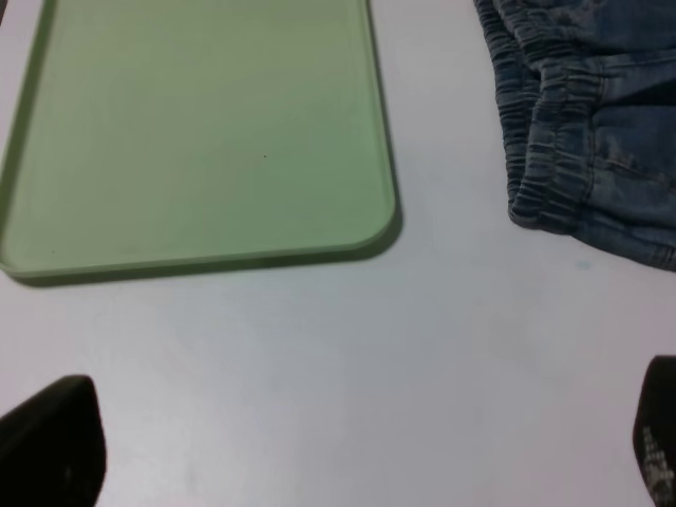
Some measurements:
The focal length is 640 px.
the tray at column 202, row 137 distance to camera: 44.7 centimeters
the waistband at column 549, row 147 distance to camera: 39.4 centimeters
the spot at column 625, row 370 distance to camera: 35.2 centimeters
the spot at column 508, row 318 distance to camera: 37.1 centimeters
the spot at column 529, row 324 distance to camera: 36.9 centimeters
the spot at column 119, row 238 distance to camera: 40.6 centimeters
